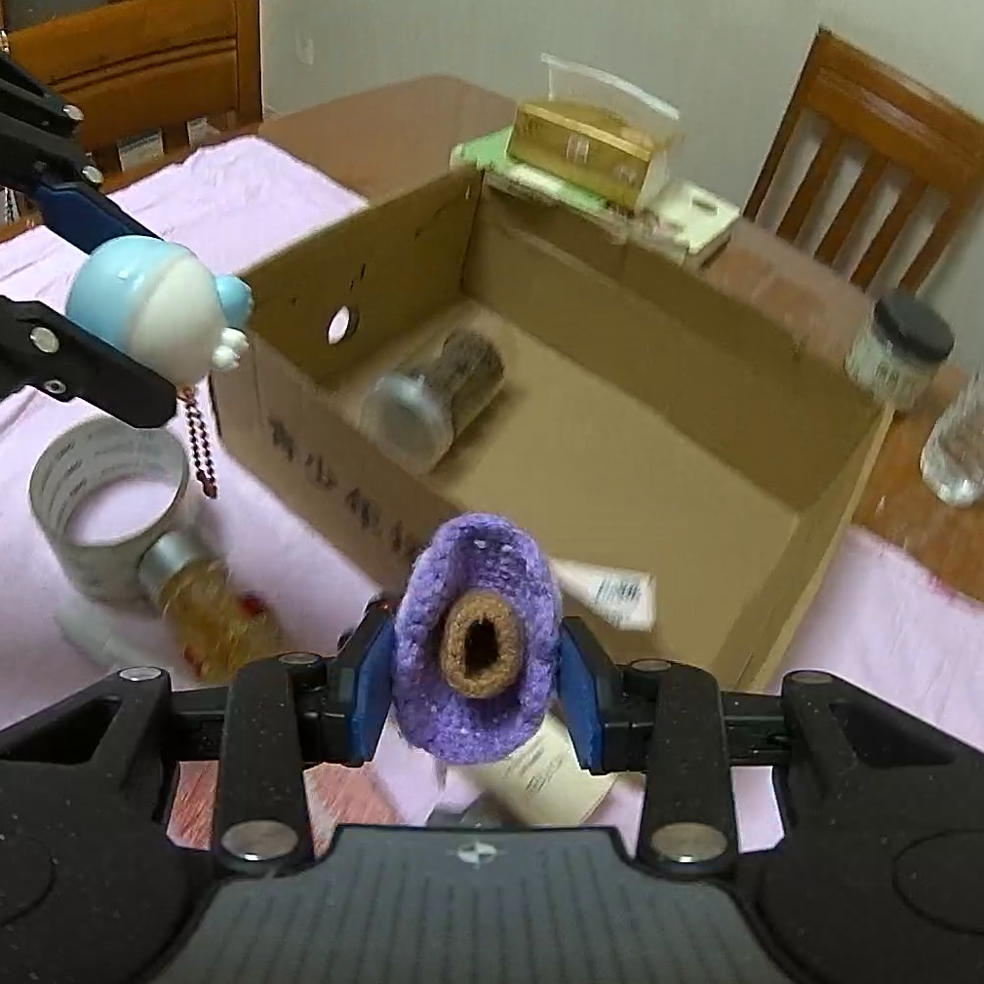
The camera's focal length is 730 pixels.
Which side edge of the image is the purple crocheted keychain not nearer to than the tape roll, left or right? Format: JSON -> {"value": "left"}
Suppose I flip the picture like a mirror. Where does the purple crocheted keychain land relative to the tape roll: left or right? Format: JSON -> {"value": "left"}
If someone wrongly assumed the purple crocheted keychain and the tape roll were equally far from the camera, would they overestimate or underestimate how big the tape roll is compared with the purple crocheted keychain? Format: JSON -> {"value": "underestimate"}
